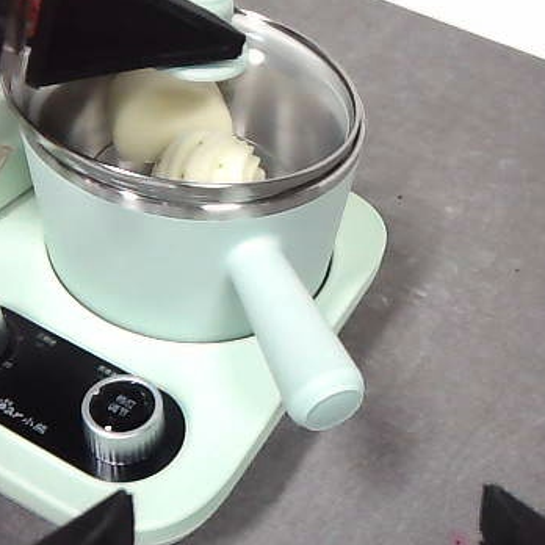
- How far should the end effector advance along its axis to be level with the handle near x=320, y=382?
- about 131 millimeters
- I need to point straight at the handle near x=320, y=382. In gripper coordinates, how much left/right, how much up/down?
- 4 millimeters to the right, then 35 millimeters down
